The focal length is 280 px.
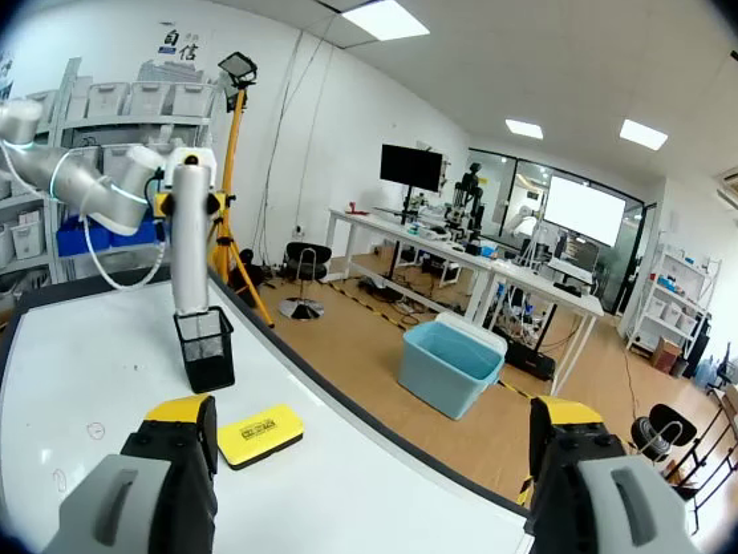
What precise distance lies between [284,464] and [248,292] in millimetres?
1956

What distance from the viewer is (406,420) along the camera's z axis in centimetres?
131.3

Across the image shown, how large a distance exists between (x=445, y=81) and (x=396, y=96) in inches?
29.16

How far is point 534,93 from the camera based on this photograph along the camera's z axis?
2426 mm

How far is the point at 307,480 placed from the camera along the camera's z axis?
250mm

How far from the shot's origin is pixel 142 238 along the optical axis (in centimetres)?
137.7

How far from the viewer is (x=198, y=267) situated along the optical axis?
0.293m

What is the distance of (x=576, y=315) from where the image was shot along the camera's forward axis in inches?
136.25

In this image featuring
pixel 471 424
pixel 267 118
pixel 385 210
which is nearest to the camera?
pixel 471 424

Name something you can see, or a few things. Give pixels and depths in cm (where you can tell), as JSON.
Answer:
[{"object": "probe", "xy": [190, 239], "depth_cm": 27.6}, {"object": "holder", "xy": [205, 348], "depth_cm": 31.1}, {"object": "eraser", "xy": [262, 435], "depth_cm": 27.0}, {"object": "whiteboard", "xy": [76, 395]}]

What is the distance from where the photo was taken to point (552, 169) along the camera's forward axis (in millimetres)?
4310

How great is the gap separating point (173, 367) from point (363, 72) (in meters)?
3.666

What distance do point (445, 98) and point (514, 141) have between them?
78.61 inches

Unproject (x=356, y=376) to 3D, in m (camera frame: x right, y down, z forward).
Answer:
(-0.076, 0.589, 1.585)

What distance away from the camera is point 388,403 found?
1419mm

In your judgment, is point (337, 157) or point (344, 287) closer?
point (344, 287)

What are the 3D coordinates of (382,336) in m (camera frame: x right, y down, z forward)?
(0.103, 0.445, 2.053)

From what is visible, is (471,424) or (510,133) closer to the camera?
(471,424)
